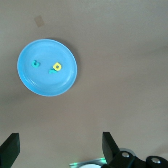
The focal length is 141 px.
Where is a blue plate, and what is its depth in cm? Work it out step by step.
Location: (28, 83)
Opposite edges: (17, 67), (77, 67)
Size in pixels = 77 − 17 = 60 px
True size ≈ 19.9 cm
Distance = focal length × true size / size in pixels = 141 × 19.9 / 60 = 46.8 cm
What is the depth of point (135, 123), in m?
0.585
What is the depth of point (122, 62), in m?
0.484
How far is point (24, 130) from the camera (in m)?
0.599
